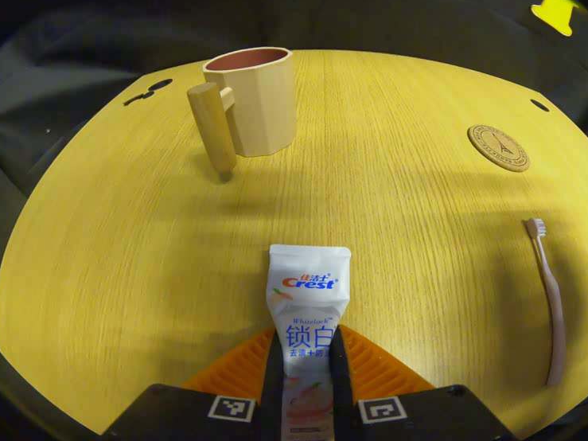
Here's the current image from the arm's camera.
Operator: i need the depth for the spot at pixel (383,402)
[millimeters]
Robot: 60 mm.
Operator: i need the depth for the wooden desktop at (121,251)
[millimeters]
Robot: 186 mm.
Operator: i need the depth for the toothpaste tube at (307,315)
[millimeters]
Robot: 124 mm.
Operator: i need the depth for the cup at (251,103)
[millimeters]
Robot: 186 mm.
